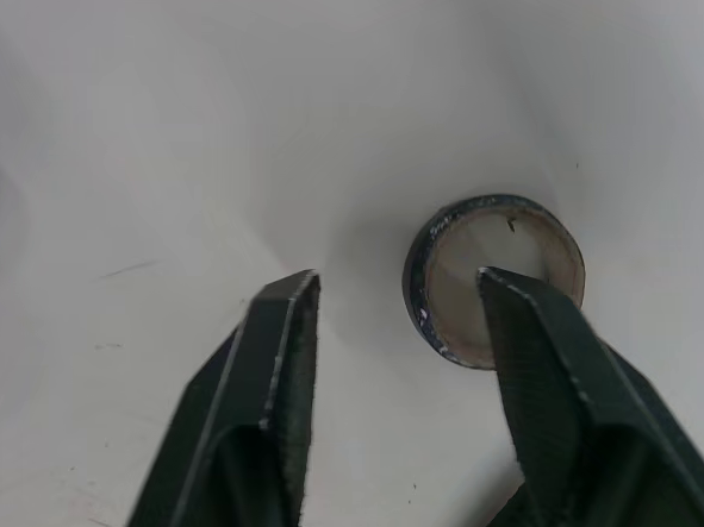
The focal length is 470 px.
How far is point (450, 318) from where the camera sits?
0.105 meters

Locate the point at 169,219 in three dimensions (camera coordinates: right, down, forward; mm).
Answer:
(-40, -10, 103)

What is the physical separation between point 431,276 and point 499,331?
0.066 feet

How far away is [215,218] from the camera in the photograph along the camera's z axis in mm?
103

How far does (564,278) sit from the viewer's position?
0.362ft

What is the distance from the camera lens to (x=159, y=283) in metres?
0.103

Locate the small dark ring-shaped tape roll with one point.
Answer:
(492, 244)

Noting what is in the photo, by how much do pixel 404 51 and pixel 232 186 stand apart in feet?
0.167

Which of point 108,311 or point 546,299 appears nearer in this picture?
point 546,299

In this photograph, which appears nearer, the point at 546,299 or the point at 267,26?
the point at 546,299

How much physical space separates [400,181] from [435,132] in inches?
0.58

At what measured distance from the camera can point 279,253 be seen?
105mm

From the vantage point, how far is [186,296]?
104 millimetres

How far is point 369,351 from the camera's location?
4.14 inches

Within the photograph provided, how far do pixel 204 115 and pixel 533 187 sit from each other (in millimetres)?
79

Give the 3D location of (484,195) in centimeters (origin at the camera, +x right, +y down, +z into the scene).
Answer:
(3.2, -1.6, 11.2)

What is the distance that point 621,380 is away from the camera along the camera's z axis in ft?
0.208
